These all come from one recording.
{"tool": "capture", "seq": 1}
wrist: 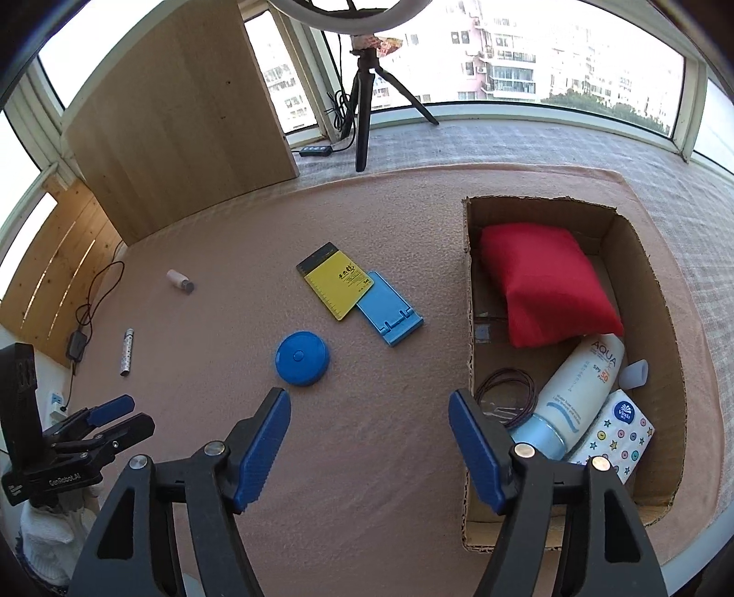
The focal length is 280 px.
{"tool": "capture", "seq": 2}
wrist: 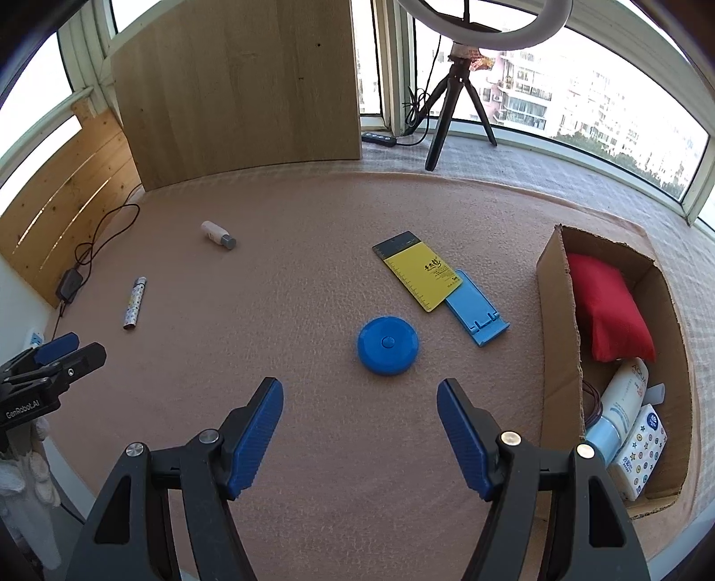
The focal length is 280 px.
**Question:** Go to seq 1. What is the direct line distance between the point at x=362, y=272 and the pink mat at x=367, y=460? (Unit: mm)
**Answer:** The distance is about 174 millimetres.

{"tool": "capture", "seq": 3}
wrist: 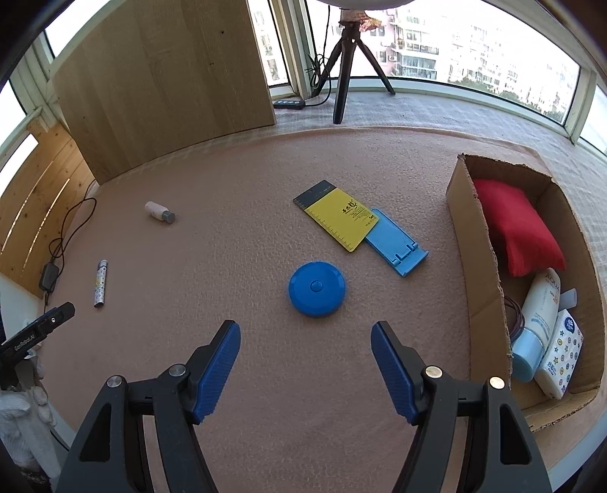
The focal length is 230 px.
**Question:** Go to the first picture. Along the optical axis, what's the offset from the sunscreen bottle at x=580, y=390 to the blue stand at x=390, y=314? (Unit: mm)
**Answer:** It's 101 millimetres farther away.

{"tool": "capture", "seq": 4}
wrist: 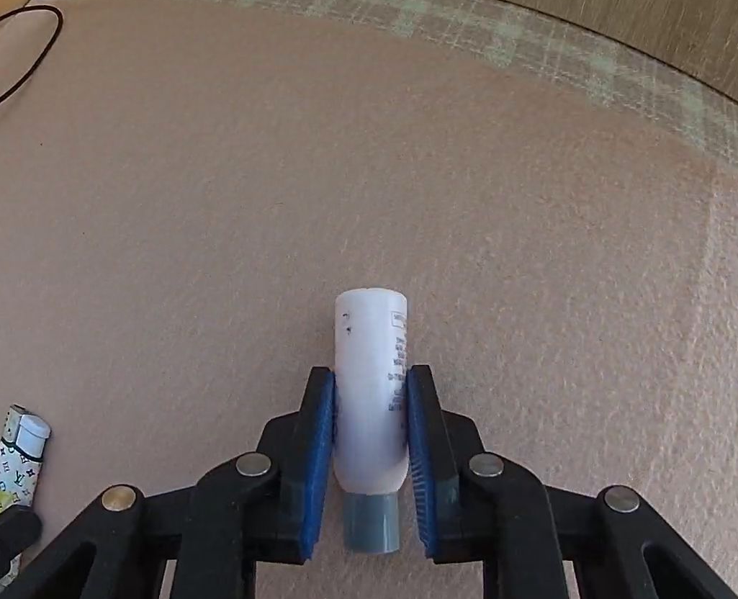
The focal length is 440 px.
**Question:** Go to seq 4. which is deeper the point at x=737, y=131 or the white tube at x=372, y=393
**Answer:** Probably the point at x=737, y=131.

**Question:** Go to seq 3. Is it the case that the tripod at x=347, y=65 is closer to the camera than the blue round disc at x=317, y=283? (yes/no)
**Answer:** no

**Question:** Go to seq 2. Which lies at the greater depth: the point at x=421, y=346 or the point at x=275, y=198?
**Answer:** The point at x=275, y=198 lies farther out.

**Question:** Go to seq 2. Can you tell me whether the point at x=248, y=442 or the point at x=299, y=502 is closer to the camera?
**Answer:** The point at x=248, y=442, I think.

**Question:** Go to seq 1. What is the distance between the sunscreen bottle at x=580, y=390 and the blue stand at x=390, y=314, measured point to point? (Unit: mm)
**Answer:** Just about 170 millimetres.

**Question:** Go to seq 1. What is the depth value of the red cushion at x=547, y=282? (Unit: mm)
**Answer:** 169 millimetres from the camera.

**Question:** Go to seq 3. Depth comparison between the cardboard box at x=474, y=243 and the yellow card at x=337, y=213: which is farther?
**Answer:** The yellow card is further away.

